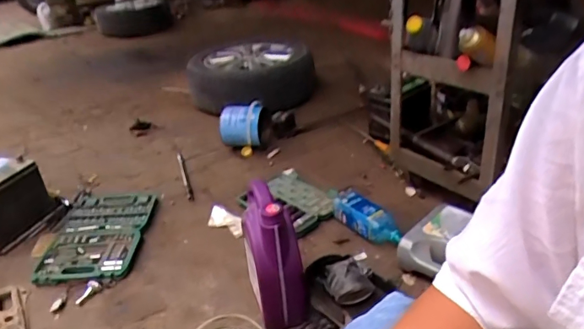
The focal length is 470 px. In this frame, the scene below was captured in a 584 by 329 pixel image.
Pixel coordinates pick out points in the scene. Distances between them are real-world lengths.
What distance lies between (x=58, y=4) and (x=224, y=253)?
70.73 inches

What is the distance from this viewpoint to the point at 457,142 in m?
1.36

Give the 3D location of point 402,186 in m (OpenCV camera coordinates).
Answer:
(0.343, 0.067, 1.470)

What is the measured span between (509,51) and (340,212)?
1.872 feet

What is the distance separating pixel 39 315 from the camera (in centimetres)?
108.2

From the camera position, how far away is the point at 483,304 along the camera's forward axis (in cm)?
32.9

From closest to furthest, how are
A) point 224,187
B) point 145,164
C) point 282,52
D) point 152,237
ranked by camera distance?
1. point 152,237
2. point 224,187
3. point 145,164
4. point 282,52

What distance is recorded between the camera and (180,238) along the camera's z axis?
4.209 feet

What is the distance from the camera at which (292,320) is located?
38.92 inches

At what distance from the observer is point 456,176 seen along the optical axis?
1.21 meters

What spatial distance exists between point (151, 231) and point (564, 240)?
3.805 ft

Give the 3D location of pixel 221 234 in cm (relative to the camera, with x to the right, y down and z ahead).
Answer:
(-19.5, 19.2, 130.5)

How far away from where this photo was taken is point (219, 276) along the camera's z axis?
3.867ft

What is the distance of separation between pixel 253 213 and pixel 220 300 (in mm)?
308

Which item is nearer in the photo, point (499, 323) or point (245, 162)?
point (499, 323)

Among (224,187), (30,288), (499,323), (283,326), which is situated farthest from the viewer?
(224,187)

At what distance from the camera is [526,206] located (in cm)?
30.5

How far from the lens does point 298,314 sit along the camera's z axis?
3.257 ft

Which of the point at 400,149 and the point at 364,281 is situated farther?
the point at 400,149

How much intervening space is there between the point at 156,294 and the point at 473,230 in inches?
36.78

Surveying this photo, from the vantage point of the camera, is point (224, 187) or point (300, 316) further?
point (224, 187)

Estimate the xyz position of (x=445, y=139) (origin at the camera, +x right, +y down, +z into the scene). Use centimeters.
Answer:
(45.0, -7.3, 138.8)

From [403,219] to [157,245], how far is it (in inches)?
26.06
